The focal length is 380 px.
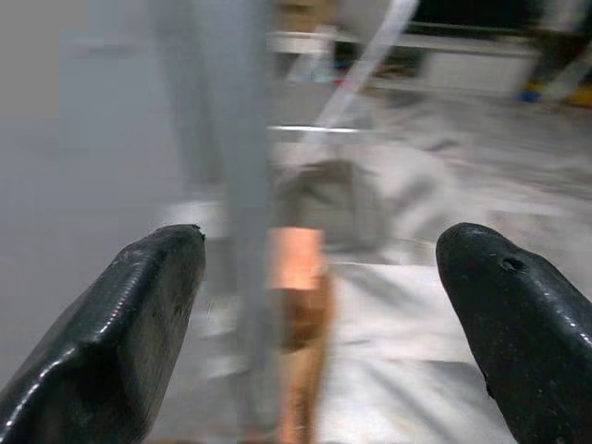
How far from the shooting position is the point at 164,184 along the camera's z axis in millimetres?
235

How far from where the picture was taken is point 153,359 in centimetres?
6.9

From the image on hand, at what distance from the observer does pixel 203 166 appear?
0.749ft

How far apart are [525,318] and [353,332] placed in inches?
36.04

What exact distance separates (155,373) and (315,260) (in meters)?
0.81

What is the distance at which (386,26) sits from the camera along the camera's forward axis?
813mm

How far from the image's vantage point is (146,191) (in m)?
0.24

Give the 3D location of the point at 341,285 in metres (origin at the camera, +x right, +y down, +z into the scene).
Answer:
(0.120, 0.179, 1.051)

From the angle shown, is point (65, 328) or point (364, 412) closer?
point (65, 328)

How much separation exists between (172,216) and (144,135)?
6.2 centimetres

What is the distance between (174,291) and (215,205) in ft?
0.57

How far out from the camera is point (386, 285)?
1055 millimetres

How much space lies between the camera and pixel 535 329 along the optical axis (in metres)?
0.06

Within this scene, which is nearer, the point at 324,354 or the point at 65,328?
the point at 65,328

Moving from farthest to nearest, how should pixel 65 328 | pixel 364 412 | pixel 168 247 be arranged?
pixel 364 412 > pixel 168 247 > pixel 65 328

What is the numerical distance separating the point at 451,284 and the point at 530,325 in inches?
1.17

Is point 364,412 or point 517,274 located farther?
point 364,412

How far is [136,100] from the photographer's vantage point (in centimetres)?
19.7

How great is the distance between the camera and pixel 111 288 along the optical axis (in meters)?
0.06

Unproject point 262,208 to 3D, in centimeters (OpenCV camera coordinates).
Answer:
(-2.6, -0.9, 26.5)

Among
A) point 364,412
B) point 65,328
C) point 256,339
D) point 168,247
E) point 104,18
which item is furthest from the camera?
point 364,412

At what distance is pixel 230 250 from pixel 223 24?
0.15m

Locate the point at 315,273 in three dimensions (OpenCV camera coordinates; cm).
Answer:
(3.8, 11.8, 85.2)
